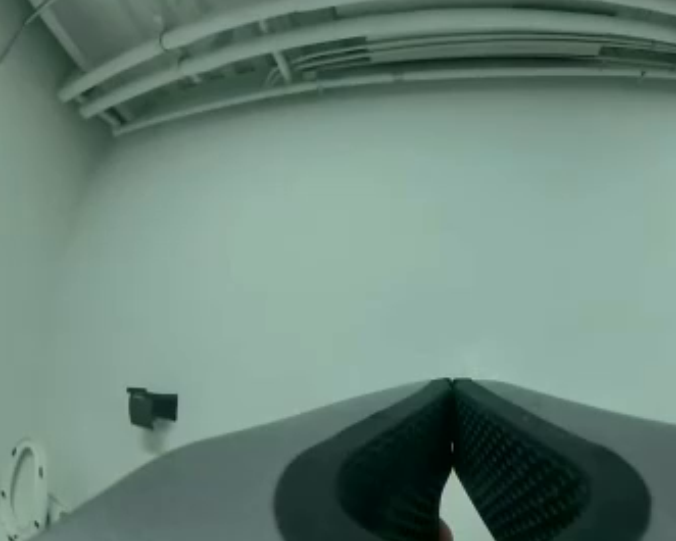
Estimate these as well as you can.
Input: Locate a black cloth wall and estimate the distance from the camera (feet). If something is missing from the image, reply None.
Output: None
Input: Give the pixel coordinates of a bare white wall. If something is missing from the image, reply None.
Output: [468, 221]
